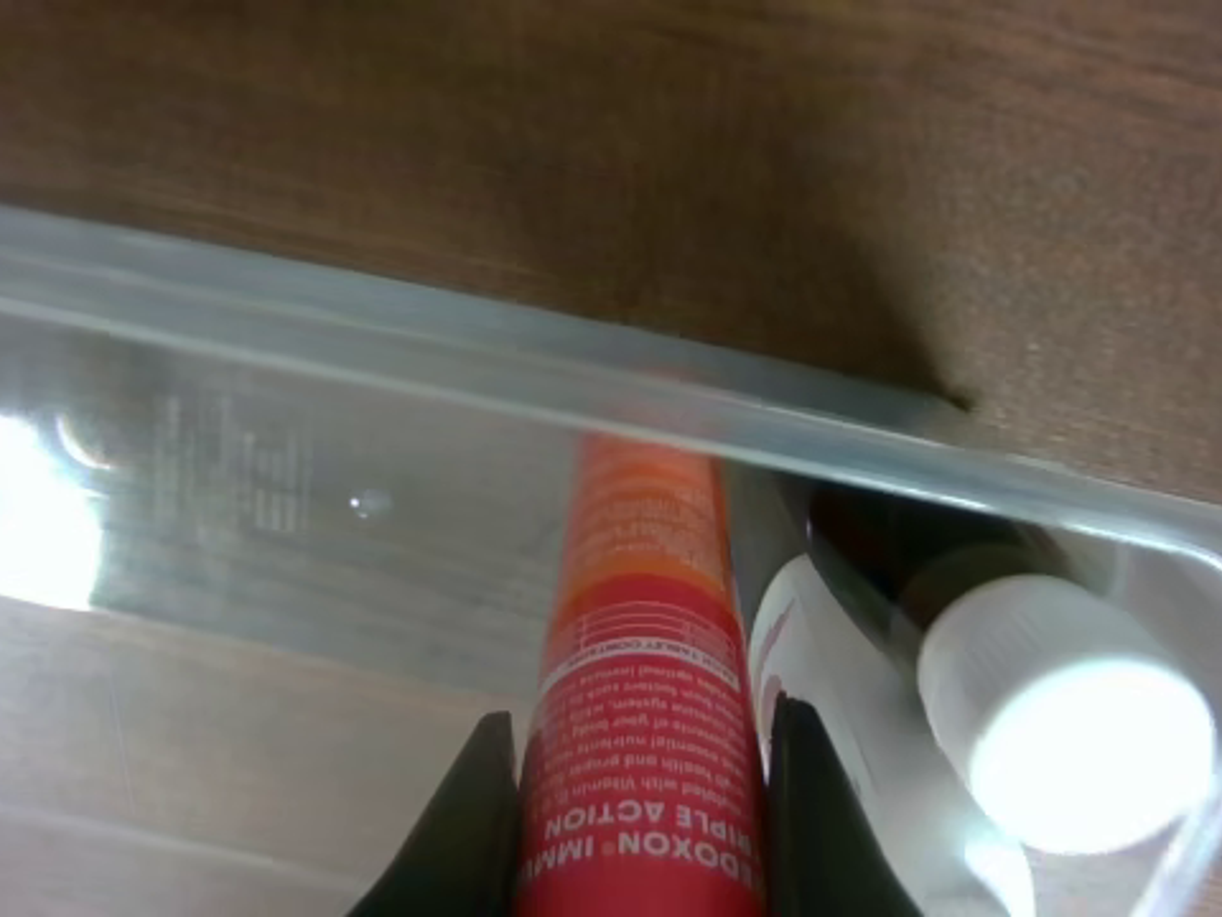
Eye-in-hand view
Q: how wide the white cap at (1070, 717) is in cm? Tell me briefly.
A: Just about 2.8 centimetres.
Q: The white cap at (1070, 717) — depth in cm? Tell me briefly.
A: Around 9.6 centimetres.
